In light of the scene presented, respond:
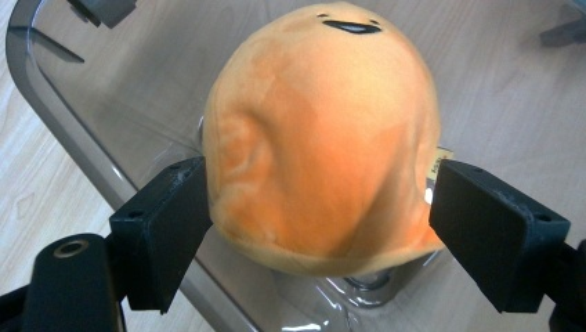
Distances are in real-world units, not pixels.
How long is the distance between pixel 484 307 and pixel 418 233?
0.140 m

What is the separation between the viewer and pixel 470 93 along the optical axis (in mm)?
228

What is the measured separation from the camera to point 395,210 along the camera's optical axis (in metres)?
0.101

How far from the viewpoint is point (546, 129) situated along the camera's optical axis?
0.220 m

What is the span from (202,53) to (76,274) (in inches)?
8.92

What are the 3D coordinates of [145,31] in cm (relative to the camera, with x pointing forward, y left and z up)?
(25.6, 12.6, 11.6)

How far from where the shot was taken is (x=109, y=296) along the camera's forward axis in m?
0.052

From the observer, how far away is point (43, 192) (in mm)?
233

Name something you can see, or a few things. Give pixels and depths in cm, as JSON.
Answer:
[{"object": "toy", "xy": [325, 132], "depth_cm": 9.5}, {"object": "tub", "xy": [75, 139], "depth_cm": 23.9}]

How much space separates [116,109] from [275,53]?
0.188m

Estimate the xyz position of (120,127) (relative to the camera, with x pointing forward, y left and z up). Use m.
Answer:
(0.238, 0.137, 0.030)

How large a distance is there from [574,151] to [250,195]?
245 mm

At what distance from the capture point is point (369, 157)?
0.095 m

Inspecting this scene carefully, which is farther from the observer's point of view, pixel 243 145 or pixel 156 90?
pixel 156 90

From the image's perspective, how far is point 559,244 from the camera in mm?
64

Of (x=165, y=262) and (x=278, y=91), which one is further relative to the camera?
(x=278, y=91)

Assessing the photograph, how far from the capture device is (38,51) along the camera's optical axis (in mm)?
254

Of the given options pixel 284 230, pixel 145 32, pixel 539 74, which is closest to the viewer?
pixel 284 230
